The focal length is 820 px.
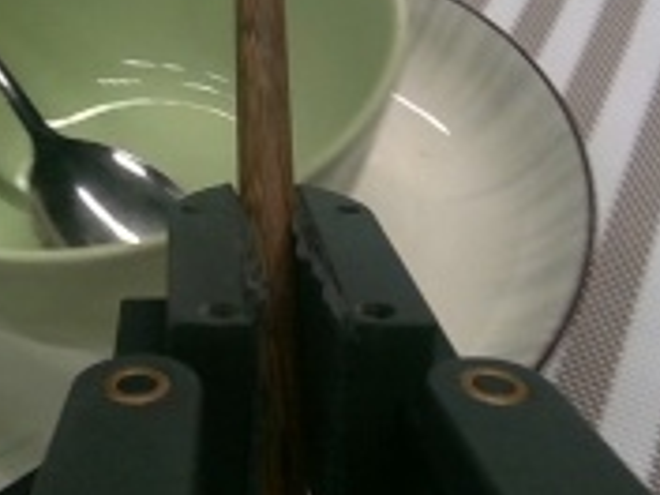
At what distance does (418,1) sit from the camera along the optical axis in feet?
0.77

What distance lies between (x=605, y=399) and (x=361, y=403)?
0.439ft

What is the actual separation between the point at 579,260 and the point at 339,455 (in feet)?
0.37

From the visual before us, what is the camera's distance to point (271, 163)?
0.314 ft

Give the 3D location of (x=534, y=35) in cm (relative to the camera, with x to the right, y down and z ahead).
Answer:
(6.4, -6.8, 27.2)

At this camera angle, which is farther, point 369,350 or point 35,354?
point 35,354

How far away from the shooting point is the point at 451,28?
229mm

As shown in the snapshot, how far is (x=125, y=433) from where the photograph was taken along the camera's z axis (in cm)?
6.1

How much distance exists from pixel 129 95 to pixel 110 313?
0.315 feet

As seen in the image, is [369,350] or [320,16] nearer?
[369,350]

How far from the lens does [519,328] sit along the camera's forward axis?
0.586 ft

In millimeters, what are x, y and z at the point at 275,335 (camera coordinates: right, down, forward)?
(-6, 9, 87)

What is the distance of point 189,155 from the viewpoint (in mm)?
216

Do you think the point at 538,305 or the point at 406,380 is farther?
the point at 538,305

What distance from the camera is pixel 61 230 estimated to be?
0.17 meters

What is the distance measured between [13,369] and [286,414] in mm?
117

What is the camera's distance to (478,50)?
224mm
